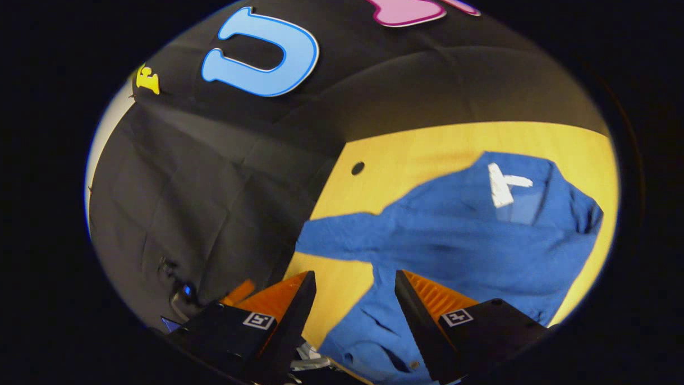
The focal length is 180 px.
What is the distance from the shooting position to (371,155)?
1.828ft

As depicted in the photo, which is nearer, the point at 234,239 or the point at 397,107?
the point at 397,107

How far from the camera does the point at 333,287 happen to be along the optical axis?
0.390m

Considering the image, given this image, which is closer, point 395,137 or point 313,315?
point 313,315

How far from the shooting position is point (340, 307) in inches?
13.37

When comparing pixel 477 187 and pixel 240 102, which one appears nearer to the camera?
pixel 477 187

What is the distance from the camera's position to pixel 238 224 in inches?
32.04

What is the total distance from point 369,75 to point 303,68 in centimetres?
14.1

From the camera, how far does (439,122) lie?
38.9 cm

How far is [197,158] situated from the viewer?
2.072ft

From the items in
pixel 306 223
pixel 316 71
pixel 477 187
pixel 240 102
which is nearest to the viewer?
pixel 477 187

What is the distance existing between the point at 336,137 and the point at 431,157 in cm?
37.8

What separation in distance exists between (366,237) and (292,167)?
0.576 m

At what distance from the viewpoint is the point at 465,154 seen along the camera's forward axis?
12.21 inches

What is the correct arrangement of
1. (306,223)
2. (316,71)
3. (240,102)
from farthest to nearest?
(306,223)
(240,102)
(316,71)

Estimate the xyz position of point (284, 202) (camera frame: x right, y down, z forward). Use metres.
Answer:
(-0.307, 0.061, 0.919)

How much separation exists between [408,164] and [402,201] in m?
0.128

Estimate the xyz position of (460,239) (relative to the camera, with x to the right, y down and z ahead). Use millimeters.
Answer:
(193, 84, 236)

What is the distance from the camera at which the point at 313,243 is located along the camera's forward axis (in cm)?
54.1

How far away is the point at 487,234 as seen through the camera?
0.205 metres

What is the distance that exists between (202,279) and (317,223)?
0.800 meters

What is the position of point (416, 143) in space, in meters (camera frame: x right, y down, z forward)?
(0.196, -0.148, 0.434)

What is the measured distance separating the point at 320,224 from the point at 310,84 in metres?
0.465
